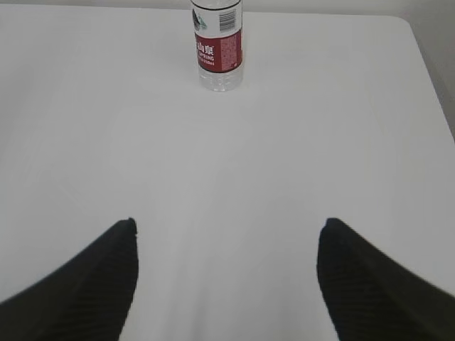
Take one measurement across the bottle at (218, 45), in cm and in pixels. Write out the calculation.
True size: about 5.7 cm
Edges: (196, 45), (241, 45)
Size in pixels = 241 - 196 = 45 px
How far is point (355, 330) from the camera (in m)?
0.090
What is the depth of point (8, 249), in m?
0.352
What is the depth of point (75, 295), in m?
0.075
